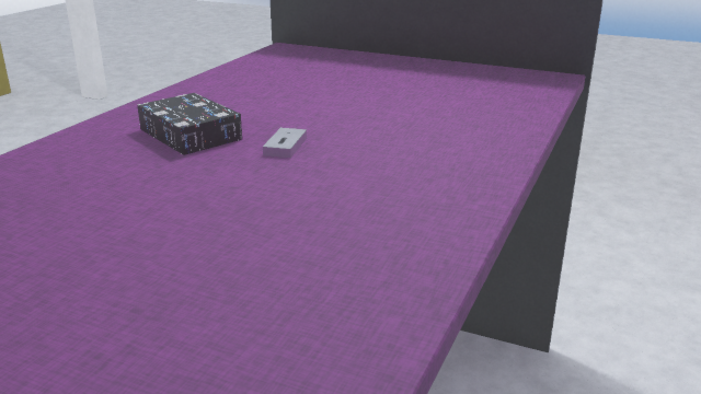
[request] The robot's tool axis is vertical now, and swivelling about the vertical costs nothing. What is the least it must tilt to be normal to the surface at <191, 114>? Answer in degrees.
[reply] 0
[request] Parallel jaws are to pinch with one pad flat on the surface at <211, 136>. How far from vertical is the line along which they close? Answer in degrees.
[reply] 90
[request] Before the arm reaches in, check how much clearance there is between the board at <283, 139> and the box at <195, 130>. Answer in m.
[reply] 0.053
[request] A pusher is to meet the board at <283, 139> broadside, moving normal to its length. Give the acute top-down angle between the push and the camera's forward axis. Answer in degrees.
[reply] 77
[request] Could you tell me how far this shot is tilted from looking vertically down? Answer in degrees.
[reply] 65
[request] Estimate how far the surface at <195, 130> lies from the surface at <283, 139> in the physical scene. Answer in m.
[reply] 0.128
